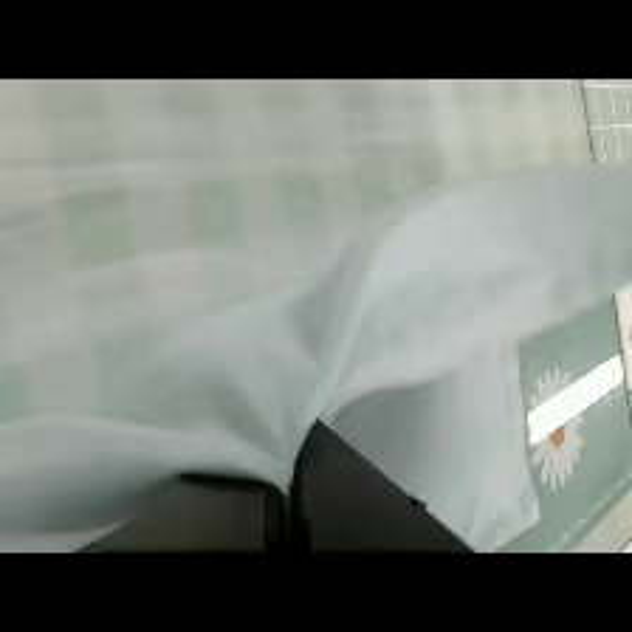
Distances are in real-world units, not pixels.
How distant is pixel (x=311, y=97) from pixel (x=255, y=193)? Reply in plain English. They're about 0.091 m apart.
How distant is pixel (x=540, y=156) from pixel (x=196, y=241)? Reply in plain English. They're about 0.433 m apart.
How distant is pixel (x=486, y=139) from pixel (x=591, y=475)? Reply in plain English. They're about 0.378 m apart.
Tell me how much more distant pixel (x=486, y=139) is than pixel (x=255, y=193). Reply in plain English. Depth difference is 0.183 m.
If I'm looking through this camera, how far away is pixel (x=540, y=156)? Reply in plain English. The depth is 0.688 m.
Give me the range from the camera to pixel (x=196, y=241). Reply in plain English. 0.410 m, roughly.
